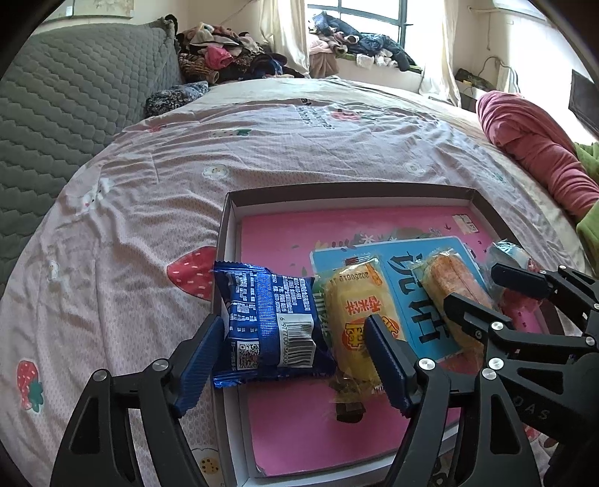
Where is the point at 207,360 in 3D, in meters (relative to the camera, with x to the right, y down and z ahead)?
(-0.036, 0.042, 0.083)

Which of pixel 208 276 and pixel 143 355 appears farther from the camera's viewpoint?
pixel 208 276

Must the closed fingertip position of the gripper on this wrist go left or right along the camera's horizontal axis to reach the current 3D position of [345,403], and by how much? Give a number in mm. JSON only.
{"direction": "right", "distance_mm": 30}

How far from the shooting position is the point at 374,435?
10.3 centimetres

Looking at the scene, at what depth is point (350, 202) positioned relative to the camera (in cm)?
22.3

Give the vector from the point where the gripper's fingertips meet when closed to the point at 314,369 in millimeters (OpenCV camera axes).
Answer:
(11, 30, -8)

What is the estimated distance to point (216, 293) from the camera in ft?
0.431

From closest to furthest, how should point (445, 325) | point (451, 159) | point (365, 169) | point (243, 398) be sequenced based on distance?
1. point (243, 398)
2. point (445, 325)
3. point (365, 169)
4. point (451, 159)

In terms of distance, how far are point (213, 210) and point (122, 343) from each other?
15.6cm

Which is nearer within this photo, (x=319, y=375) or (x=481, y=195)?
(x=319, y=375)

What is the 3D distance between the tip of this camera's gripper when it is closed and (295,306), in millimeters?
6

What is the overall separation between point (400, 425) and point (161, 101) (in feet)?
3.583

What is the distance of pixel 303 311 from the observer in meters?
0.131

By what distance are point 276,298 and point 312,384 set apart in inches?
2.30

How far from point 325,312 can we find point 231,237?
0.323 ft

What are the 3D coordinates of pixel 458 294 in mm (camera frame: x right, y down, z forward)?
(108, 25, 126)

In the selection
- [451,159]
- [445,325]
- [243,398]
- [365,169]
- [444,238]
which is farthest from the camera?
[451,159]

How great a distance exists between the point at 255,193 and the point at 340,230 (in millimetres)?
85

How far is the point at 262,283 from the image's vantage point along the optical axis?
0.135m

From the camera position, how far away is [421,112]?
558 millimetres

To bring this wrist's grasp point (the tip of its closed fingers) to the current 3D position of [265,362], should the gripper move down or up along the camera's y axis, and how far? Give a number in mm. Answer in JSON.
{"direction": "down", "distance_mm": 21}

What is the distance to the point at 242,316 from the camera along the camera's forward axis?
118mm

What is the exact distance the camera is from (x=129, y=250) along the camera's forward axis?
191 mm

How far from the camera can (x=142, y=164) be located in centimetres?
30.2

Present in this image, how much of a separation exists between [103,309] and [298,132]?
374mm

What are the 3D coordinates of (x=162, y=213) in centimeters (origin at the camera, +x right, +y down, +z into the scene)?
(-14.8, -4.8, 22.4)
